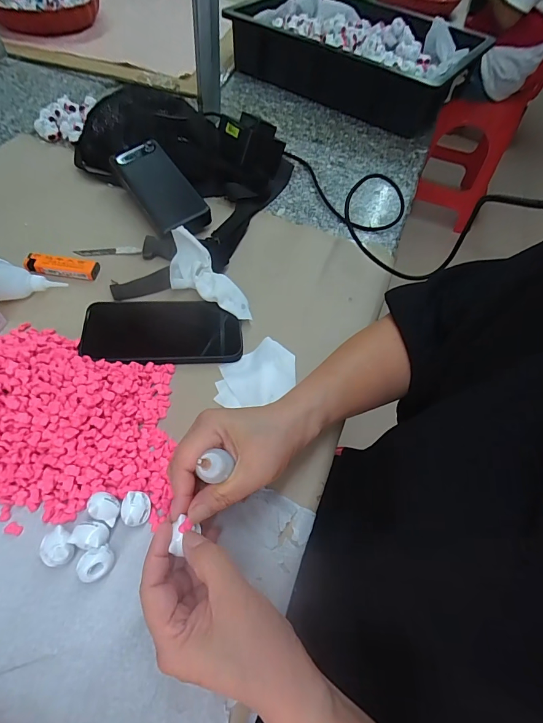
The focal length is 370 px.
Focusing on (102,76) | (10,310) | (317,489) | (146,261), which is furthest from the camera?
(102,76)

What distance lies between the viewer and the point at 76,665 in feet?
0.765

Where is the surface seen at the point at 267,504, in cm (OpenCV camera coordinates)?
(-0.3, 12.0, 30.3)

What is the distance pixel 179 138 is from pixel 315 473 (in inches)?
18.83

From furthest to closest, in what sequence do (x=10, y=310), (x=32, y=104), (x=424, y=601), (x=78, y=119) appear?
(x=32, y=104), (x=78, y=119), (x=10, y=310), (x=424, y=601)

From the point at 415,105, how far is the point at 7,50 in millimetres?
818

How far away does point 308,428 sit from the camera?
0.286 meters

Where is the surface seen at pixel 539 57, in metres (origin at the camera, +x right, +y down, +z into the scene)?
(0.942, -1.069, 1.403)

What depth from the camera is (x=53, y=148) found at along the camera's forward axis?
0.583 metres

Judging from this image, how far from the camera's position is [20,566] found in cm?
26.4

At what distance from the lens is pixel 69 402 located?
0.306m

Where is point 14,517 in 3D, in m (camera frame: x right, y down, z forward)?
(-0.205, 0.125, 0.283)

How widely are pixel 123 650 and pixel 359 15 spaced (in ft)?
3.773

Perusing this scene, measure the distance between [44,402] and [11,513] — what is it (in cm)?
9.1

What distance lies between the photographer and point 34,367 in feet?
1.055

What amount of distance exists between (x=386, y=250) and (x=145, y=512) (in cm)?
43.8

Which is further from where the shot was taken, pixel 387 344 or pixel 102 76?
pixel 102 76

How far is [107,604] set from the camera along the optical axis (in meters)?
0.255

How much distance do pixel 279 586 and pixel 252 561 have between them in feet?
0.086

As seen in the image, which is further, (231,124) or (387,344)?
(231,124)

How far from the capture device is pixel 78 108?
0.625 metres

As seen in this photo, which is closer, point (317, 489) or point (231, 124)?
point (317, 489)

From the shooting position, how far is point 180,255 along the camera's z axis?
1.433ft
